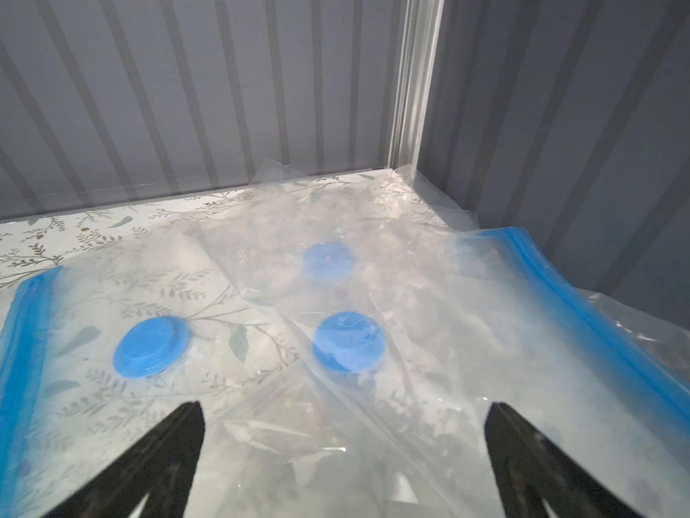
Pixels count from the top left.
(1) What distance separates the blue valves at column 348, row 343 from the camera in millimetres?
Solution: 238 mm
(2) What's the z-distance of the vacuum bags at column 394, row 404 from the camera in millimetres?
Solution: 212 mm
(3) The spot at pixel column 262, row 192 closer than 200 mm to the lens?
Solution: No
